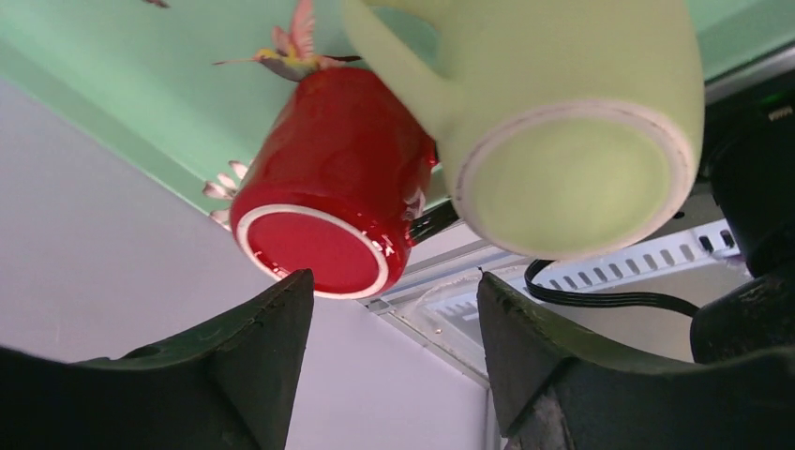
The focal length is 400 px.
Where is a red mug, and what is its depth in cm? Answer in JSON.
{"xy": [329, 199], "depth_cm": 15.3}
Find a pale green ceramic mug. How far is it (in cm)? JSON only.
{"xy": [559, 103], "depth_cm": 8.6}
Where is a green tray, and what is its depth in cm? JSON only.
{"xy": [112, 58], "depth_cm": 22.6}
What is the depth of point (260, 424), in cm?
9.4
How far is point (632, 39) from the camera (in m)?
0.091
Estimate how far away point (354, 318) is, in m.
0.379
